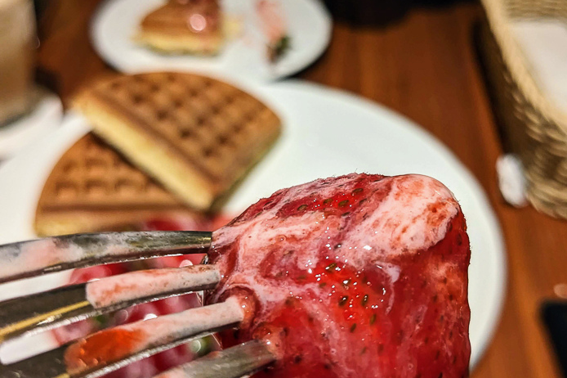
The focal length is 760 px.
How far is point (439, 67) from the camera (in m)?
0.44
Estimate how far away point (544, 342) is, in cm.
30.9
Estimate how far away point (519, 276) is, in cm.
33.2
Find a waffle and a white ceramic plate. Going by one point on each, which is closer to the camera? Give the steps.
Waffle: pixel (182, 129), depth ≈ 38.5 cm
White ceramic plate: pixel (235, 5), depth ≈ 48.5 cm
Compare the depths: 38.5 < 48.5
Closer: waffle
